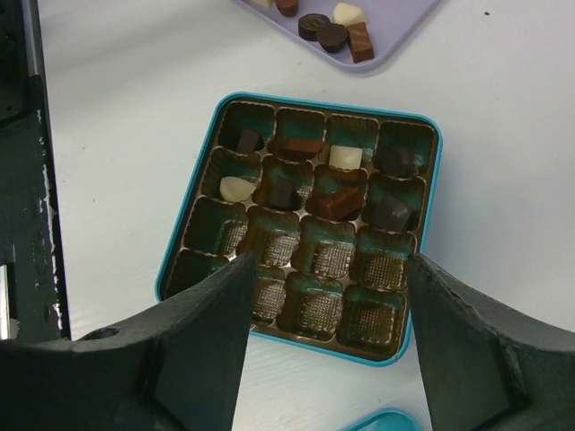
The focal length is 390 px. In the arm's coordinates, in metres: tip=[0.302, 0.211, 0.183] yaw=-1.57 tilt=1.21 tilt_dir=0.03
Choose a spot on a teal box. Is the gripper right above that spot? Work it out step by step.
Teal box: at (331, 309)
Where the gripper would land: (350, 300)
Gap right in the image: about -0.015 m
Gap up in the image: about -0.004 m
Image right, in the arm's axes = (cos(yaw), sin(yaw)) = (cos(-1.57), sin(-1.57)) = (0.001, -1.000)
Image up, in the arm's axes = (-sin(yaw), cos(yaw)) = (1.000, 0.001)
Move = gap right * image right + gap up * image up = -0.015 * (0.001, -1.000) + (-0.004) * (1.000, 0.001) = (-0.004, 0.015) m
Target = tip + move = (0.302, 0.211) + (-0.004, 0.015) = (0.298, 0.226) m
Distance to move = sqrt((-0.004)^2 + 0.015^2) = 0.016 m
Lined up (within 0.02 m)? 0.016 < 0.02, so yes
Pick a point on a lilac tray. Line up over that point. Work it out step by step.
Lilac tray: at (393, 22)
Where the gripper would land: (350, 300)
Gap right in the image: about 0.046 m
Gap up in the image: about 0.275 m
Image right, in the arm's axes = (cos(yaw), sin(yaw)) = (cos(-1.57), sin(-1.57)) = (0.001, -1.000)
Image up, in the arm's axes = (-sin(yaw), cos(yaw)) = (1.000, 0.001)
Move = gap right * image right + gap up * image up = 0.046 * (0.001, -1.000) + 0.275 * (1.000, 0.001) = (0.275, -0.046) m
Target = tip + move = (0.302, 0.211) + (0.275, -0.046) = (0.577, 0.165) m
Distance to move = sqrt(0.275^2 + (-0.046)^2) = 0.279 m
Lined up already (within 0.02 m)? 0.279 >= 0.02, so no
